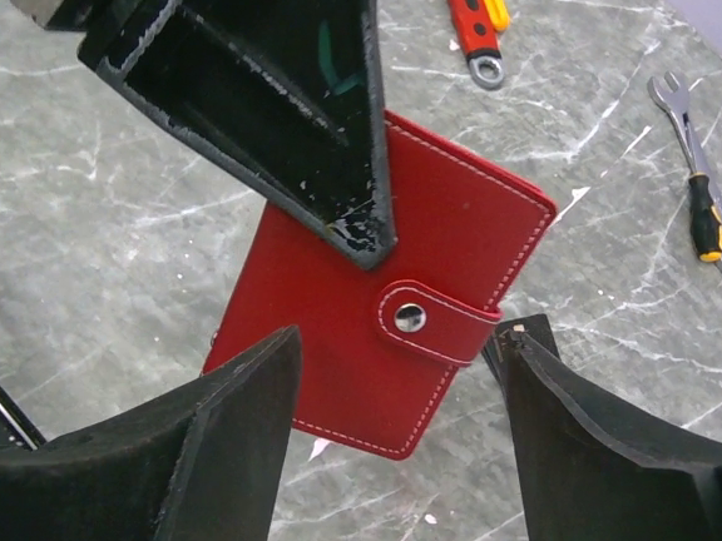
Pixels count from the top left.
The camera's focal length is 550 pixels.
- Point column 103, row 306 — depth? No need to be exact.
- 37 centimeters
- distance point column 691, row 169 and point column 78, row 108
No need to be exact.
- 53 centimeters
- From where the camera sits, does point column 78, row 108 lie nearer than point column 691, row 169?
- yes
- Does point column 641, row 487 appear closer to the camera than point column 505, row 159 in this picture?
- yes
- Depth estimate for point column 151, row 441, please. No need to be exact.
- 8 centimeters
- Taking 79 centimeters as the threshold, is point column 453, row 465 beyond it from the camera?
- no
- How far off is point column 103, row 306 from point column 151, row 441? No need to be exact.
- 32 centimeters
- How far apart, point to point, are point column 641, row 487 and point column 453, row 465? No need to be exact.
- 34 centimeters
